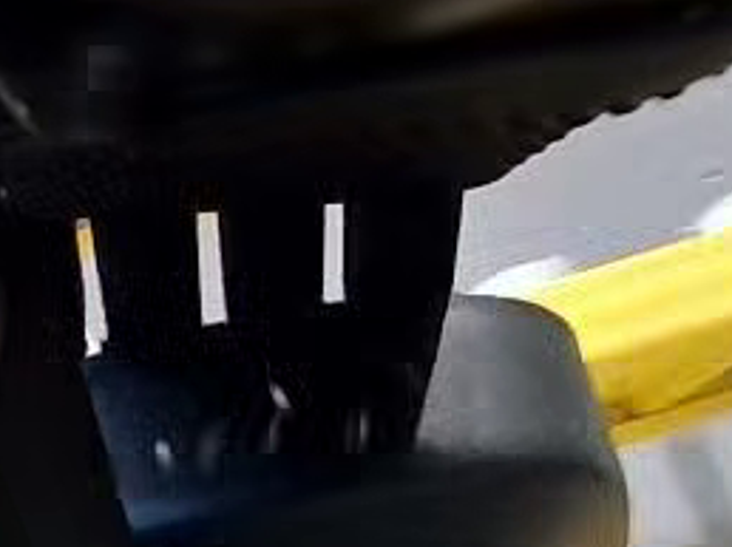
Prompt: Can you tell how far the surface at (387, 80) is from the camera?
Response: Somewhere near 5.9 cm.

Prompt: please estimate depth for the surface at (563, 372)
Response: 10.5 cm or so.

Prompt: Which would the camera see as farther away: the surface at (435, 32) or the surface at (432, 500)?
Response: Farther: the surface at (432, 500)

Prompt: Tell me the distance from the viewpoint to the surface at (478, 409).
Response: 9.5 cm or so.

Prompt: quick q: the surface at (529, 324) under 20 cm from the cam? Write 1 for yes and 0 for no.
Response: 1

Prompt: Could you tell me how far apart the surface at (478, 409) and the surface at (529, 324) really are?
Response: Straight line: 1.9 cm.

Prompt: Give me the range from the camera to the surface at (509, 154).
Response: It's 7.2 cm away.

